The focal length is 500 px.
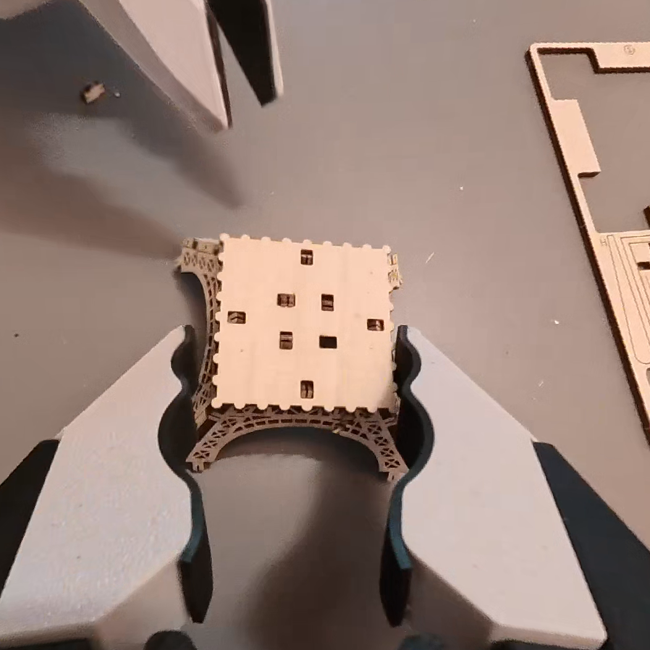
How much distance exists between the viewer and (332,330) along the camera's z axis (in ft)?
0.428

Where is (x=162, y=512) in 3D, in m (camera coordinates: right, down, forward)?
(-0.025, 0.029, 0.072)

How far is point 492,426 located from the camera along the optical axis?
3.74 inches

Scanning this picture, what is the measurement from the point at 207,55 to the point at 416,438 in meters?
0.097

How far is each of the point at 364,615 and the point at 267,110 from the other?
0.567ft

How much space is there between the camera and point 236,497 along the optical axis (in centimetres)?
13.9

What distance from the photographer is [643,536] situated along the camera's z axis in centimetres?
15.5

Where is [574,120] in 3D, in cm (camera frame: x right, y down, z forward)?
(9.6, -7.8, 20.9)

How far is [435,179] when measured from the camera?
0.192 metres

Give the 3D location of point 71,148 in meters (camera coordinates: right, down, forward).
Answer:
(-0.087, -0.059, 0.171)

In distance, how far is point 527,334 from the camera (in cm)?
17.5

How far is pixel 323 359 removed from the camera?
12.7 centimetres

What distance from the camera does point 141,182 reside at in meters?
0.171

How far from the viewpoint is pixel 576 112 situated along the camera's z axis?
21.1cm
